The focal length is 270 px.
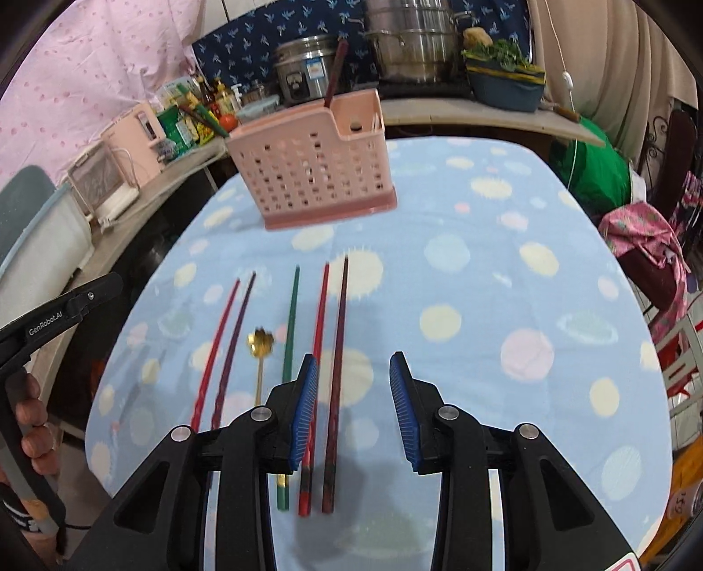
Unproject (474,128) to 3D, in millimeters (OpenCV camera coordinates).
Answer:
(288, -397, 512)

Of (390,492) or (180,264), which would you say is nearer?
(390,492)

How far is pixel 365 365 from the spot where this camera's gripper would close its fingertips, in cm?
8.6

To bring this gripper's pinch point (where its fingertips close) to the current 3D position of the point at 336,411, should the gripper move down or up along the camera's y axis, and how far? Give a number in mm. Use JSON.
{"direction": "down", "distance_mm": 51}

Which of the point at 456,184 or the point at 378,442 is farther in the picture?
the point at 456,184

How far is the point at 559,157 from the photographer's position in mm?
591

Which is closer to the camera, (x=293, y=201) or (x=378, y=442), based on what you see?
(x=378, y=442)

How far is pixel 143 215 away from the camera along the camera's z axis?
16.33 inches

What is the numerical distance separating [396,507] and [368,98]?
1.314ft

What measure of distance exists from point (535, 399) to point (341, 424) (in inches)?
5.84

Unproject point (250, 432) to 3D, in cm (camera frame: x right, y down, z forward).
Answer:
(-3.0, 4.0, 6.7)

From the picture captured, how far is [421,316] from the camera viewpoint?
0.229 metres

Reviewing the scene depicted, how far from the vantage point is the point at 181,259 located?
0.379 meters

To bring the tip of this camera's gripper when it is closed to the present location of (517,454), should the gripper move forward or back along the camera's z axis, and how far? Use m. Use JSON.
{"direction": "back", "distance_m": 0.072}

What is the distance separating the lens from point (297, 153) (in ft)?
0.894

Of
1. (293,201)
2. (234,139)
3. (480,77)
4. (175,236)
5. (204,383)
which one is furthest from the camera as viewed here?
(175,236)

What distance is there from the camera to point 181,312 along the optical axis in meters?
0.299

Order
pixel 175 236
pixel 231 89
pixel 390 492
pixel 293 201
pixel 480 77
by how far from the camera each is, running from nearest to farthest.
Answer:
pixel 390 492, pixel 293 201, pixel 480 77, pixel 175 236, pixel 231 89

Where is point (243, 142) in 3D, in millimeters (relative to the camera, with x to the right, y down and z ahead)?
(-127, -176, 260)

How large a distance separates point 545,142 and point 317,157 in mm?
684

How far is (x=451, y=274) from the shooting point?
24.8cm

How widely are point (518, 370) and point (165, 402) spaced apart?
334 millimetres

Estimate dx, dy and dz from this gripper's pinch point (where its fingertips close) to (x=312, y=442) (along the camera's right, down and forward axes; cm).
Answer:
(-3.1, 7.3, 5.0)

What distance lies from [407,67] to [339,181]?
0.596 meters

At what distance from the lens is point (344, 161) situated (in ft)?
0.929

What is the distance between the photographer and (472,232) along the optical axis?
277 mm

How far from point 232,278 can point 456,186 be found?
32.5 cm
